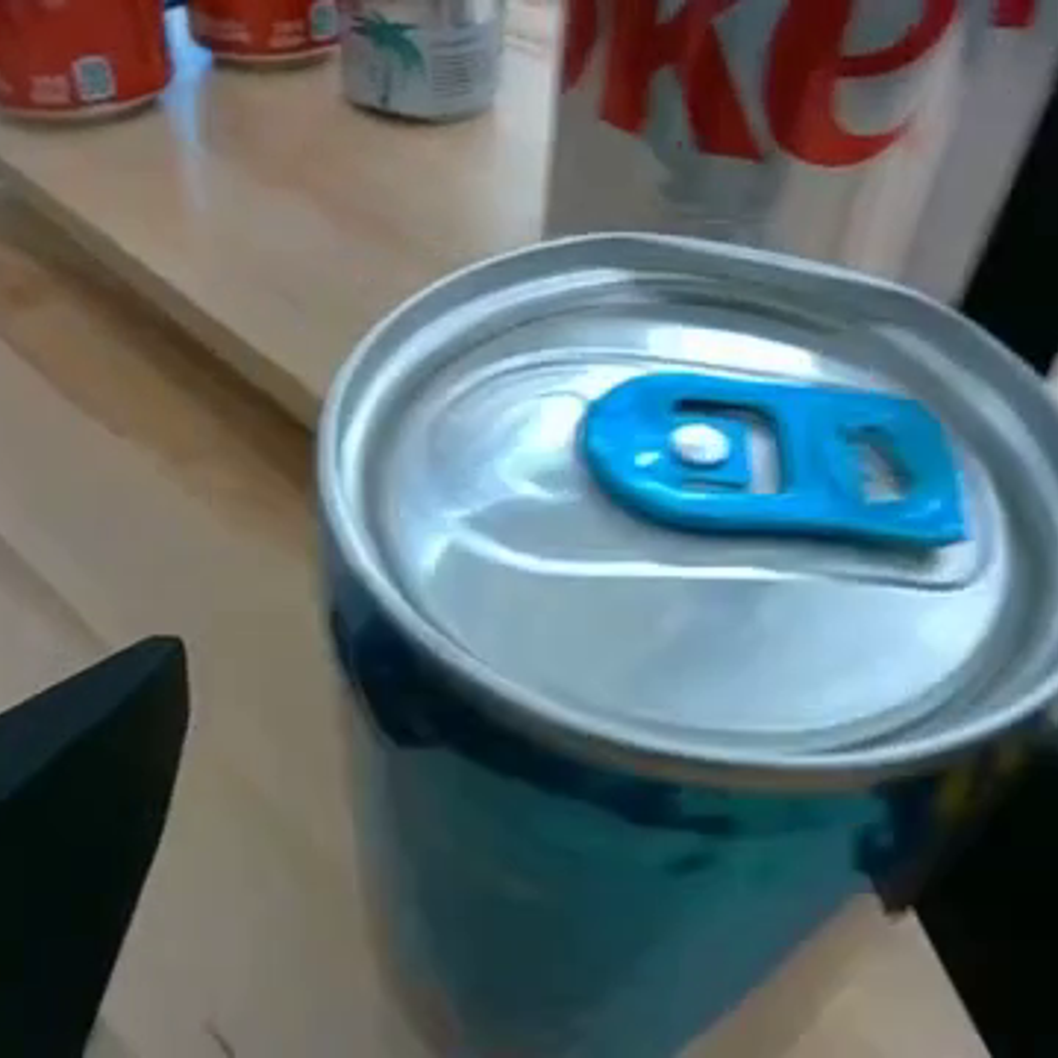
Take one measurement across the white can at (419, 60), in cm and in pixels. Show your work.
Actual size: about 5.3 cm
Opposite edges: (342, 60), (501, 60)
Apparent size = 501 - 342 = 159 px
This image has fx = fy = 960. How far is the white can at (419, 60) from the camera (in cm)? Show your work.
Depth = focal length * actual size / apparent size = 960 * 5.3 / 159 = 32.0 cm
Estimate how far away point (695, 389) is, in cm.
7.7
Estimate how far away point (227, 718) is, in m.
0.209
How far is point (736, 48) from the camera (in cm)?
12.9
